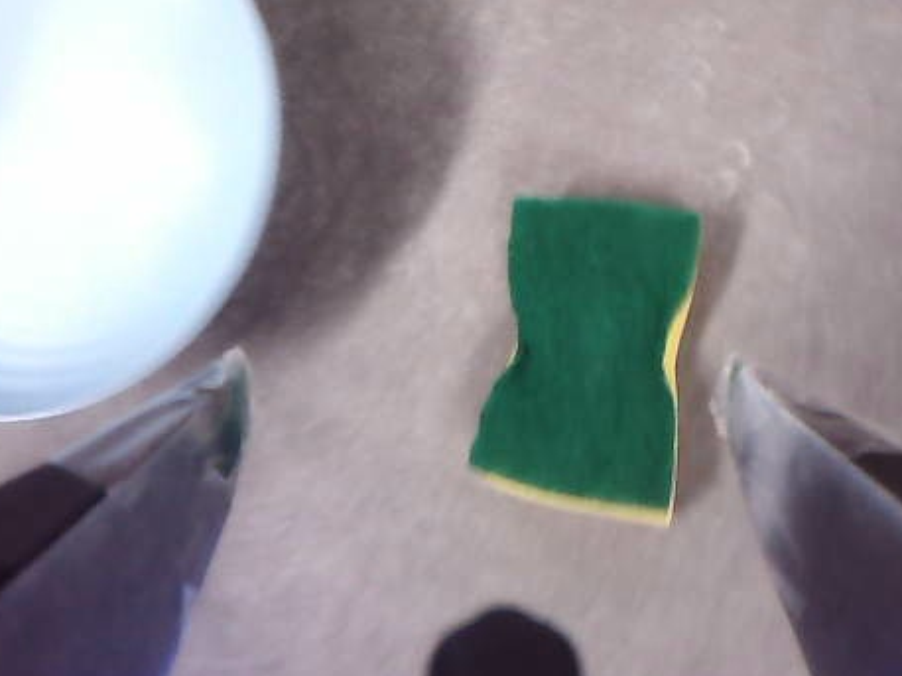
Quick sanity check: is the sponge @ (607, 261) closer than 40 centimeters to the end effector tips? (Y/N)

Y

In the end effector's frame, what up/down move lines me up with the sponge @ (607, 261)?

down by 5.3 centimeters

